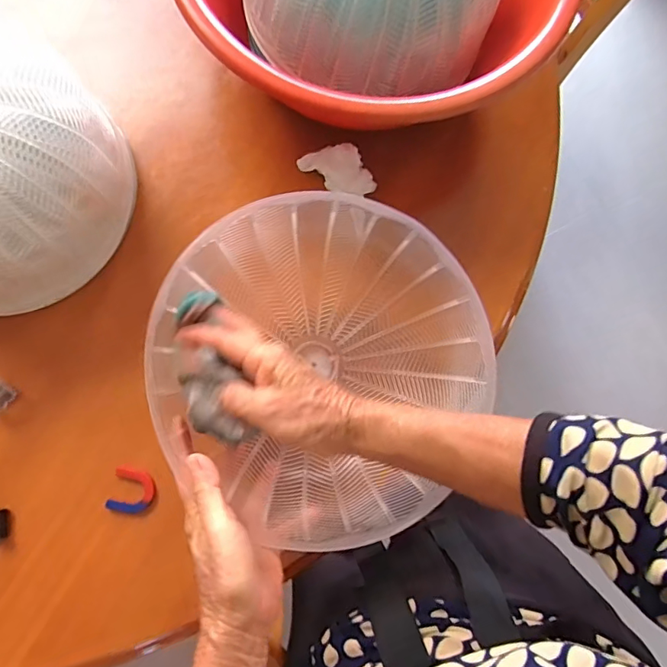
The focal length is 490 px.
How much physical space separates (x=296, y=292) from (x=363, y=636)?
0.28 metres

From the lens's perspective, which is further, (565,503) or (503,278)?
(503,278)

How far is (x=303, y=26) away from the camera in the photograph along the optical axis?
41.1 cm

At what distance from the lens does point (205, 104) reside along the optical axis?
50.5cm

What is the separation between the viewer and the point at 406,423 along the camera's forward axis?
0.32 metres

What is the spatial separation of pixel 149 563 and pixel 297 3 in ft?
1.62

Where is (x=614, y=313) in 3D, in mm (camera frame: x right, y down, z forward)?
(709, -52, 1249)

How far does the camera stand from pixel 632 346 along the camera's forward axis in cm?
125.4

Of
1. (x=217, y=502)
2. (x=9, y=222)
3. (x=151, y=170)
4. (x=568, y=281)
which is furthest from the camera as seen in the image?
(x=568, y=281)

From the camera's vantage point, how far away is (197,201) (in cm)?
49.3

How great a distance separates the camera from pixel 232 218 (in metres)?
0.36

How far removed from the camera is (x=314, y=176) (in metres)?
0.49

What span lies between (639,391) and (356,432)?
121.6 cm

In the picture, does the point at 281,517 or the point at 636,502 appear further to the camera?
the point at 281,517

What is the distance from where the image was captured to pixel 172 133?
500 millimetres

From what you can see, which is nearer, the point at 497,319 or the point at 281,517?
the point at 281,517

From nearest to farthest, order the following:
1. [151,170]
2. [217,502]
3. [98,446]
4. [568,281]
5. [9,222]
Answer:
[217,502] → [9,222] → [98,446] → [151,170] → [568,281]

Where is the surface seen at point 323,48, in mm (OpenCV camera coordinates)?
(-9, -250, 418)

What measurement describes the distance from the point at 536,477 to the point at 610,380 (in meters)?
1.16

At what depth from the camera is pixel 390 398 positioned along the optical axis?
457 millimetres

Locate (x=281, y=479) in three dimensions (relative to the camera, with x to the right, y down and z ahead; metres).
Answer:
(-0.045, 0.125, 0.421)

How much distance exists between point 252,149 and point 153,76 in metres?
0.13

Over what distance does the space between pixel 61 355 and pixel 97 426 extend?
76 mm
